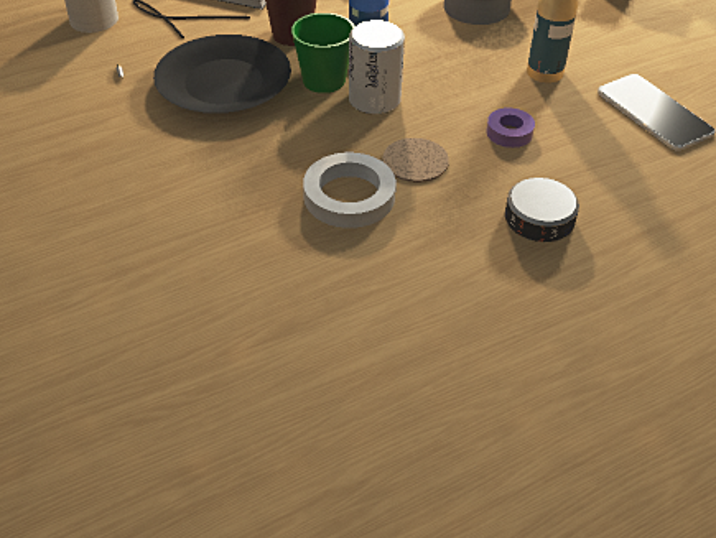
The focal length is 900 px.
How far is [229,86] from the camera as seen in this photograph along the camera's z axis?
128.7 cm

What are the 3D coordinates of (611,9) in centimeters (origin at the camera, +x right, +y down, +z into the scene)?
(41.0, -42.1, 145.2)

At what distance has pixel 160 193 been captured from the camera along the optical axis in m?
1.134

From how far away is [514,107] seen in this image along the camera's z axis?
1.267 metres

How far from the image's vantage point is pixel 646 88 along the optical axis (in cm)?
128.9

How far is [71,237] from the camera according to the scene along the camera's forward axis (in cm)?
107.8

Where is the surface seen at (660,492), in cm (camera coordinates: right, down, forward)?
(28.2, 20.8, 86.1)

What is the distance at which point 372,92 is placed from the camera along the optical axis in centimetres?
122.0

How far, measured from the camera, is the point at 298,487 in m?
0.857

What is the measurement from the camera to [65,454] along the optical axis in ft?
2.872

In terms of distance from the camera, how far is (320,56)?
4.029 ft
